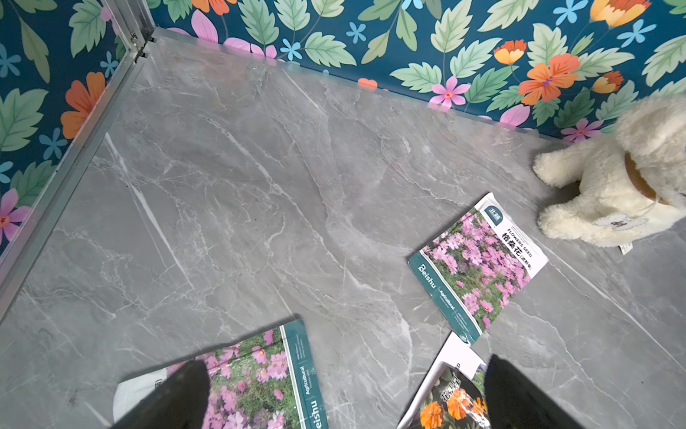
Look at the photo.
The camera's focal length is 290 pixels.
depth at point (351, 83)	45.3 cm
point (528, 33) depth from viewpoint	37.0 cm
viewer distance to point (459, 240)	37.2 cm
